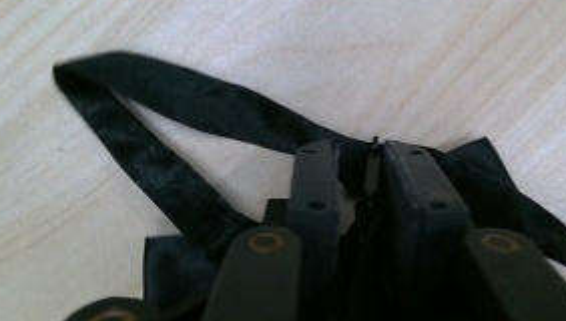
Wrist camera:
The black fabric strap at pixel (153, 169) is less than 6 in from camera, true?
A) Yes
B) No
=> A
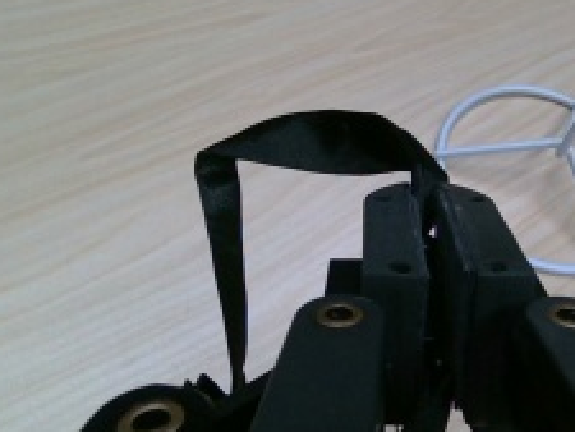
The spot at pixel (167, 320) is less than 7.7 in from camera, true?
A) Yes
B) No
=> B
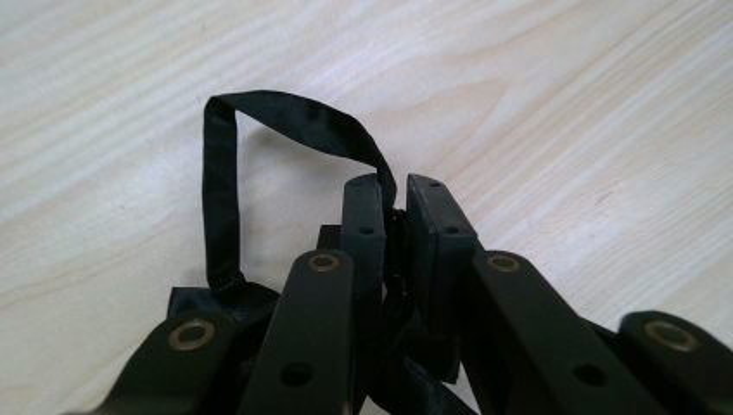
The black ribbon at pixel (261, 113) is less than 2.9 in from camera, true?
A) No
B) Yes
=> A
